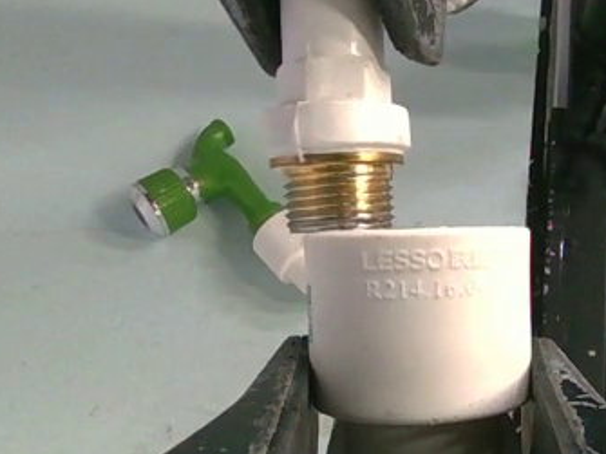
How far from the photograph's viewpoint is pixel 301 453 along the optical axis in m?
0.097

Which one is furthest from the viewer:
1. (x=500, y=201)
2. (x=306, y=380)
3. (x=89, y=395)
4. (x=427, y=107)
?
(x=427, y=107)

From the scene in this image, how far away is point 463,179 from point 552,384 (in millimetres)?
429

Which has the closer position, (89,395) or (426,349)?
(426,349)

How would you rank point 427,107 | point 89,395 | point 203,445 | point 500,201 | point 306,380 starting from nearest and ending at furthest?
point 203,445
point 306,380
point 89,395
point 500,201
point 427,107

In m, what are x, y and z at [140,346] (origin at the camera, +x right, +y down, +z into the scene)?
(-0.096, 0.073, 0.494)

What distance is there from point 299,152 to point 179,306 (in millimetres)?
381

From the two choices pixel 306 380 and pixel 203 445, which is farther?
pixel 306 380

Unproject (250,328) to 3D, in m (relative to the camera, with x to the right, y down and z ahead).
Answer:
(-0.030, 0.063, 0.492)

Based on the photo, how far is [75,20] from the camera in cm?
62.9

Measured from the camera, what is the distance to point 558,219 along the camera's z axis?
50.2 centimetres

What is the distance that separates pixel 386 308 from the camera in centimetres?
11.3

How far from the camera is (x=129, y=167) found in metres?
0.559

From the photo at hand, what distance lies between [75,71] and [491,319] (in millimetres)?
541

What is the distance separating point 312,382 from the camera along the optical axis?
124 millimetres

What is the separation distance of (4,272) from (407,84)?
0.297m

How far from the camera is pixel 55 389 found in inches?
19.18

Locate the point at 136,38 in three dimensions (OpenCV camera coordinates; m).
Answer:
(-0.119, -0.139, 0.614)

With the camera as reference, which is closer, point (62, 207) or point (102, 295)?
point (102, 295)

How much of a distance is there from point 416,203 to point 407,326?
0.416 m

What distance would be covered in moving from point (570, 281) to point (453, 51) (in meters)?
0.204

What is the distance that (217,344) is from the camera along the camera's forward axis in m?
0.489

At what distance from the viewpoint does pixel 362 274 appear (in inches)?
4.48
